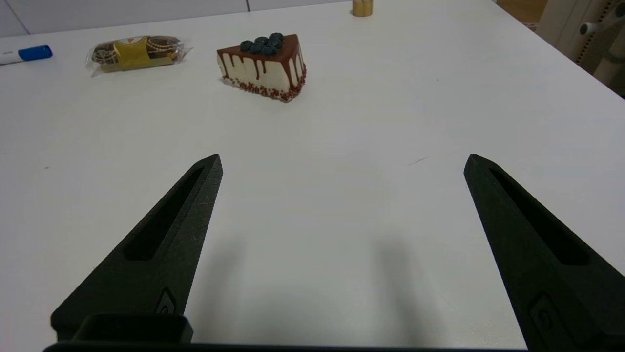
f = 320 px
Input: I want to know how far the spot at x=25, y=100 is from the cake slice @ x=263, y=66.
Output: Approximately 12.4 in.
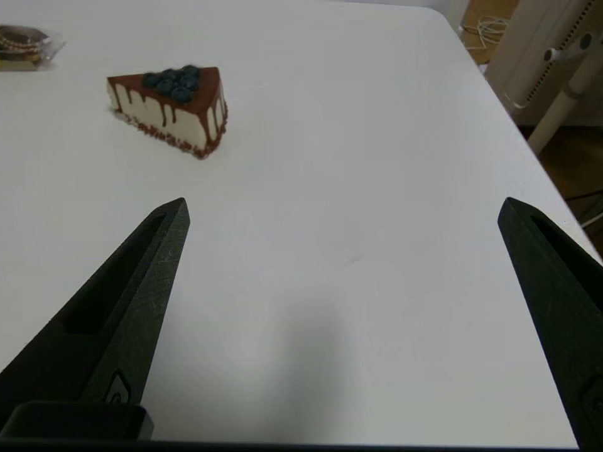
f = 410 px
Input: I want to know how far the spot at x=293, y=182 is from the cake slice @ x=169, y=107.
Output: Approximately 4.4 in.
